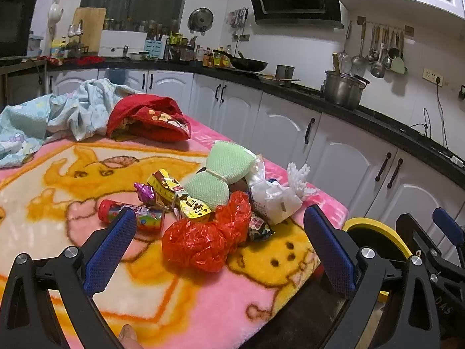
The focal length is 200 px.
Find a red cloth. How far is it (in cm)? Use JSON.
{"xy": [153, 117], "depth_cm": 47.5}
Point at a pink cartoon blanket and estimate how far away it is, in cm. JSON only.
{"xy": [188, 317], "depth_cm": 15.4}
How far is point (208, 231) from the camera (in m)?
0.211
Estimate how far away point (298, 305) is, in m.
0.225
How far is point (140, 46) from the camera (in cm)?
178.6
